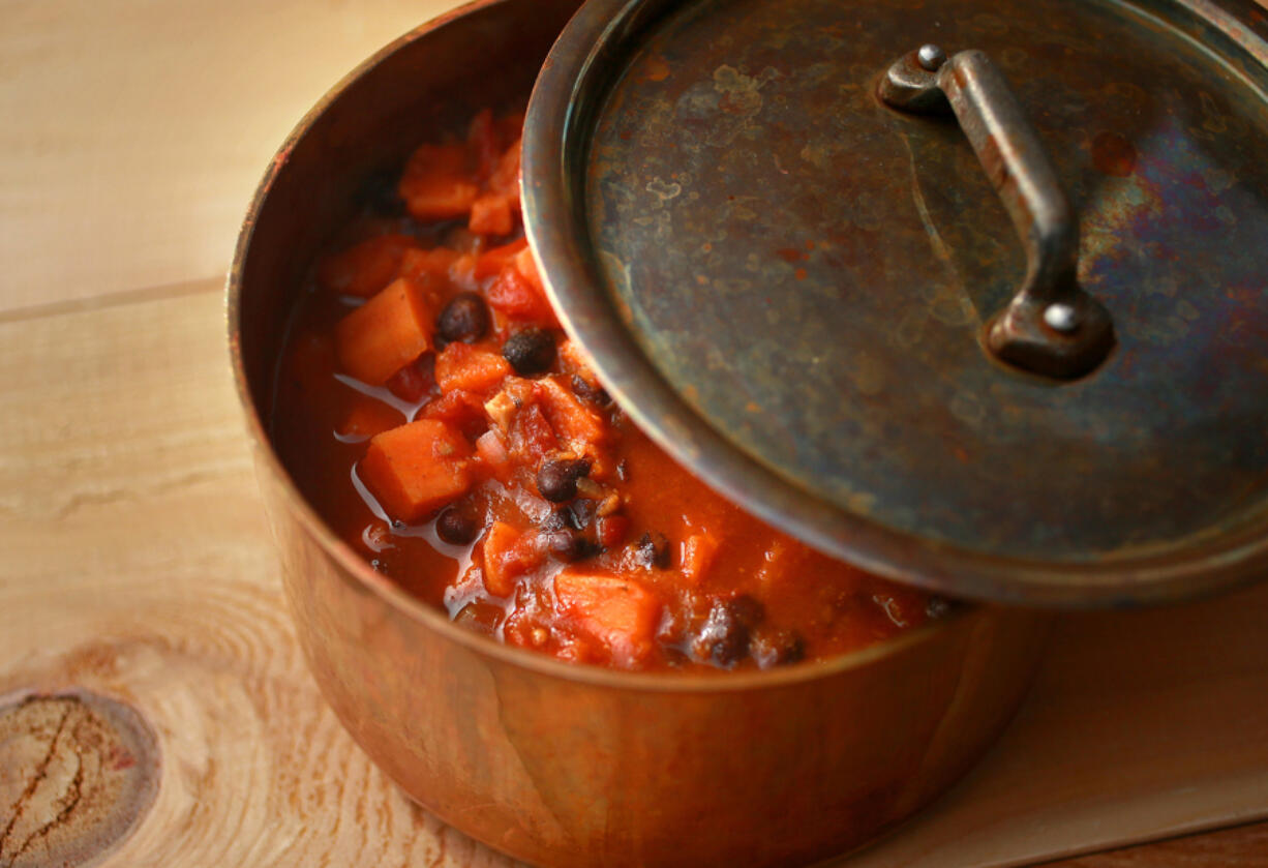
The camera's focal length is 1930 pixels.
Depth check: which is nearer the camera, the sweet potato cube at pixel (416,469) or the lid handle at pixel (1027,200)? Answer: That's the lid handle.
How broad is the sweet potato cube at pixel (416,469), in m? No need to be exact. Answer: Probably around 0.02 metres.
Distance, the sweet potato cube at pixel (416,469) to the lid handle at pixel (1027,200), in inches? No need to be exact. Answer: That's roughly 6 inches.
